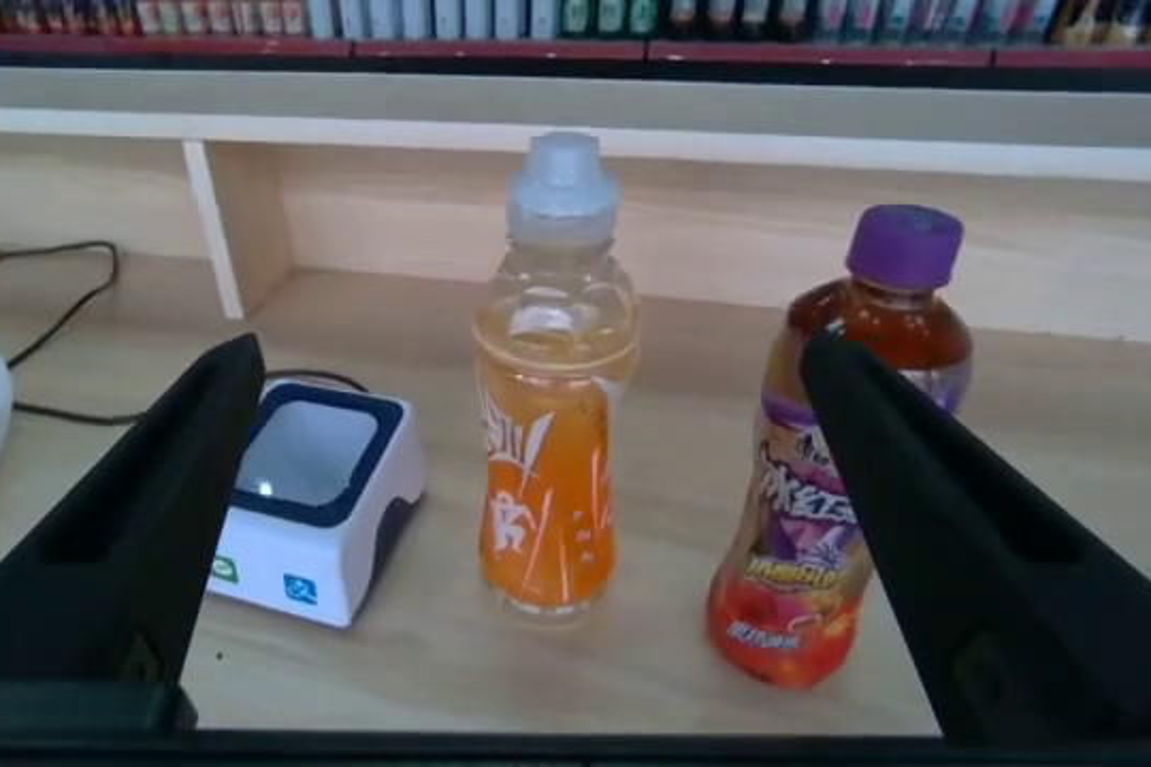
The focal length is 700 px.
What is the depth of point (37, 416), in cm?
46.2
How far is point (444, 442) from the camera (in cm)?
42.8
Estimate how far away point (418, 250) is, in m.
0.555
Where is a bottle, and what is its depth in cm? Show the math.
Position in the image: (557, 318)
Opposite edges: (478, 377), (629, 377)
Span in pixels = 629 − 478 = 151 px
Actual span ≈ 5.8 cm
Depth = focal length × actual span / span in pixels = 700 × 5.8 / 151 = 26.9 cm
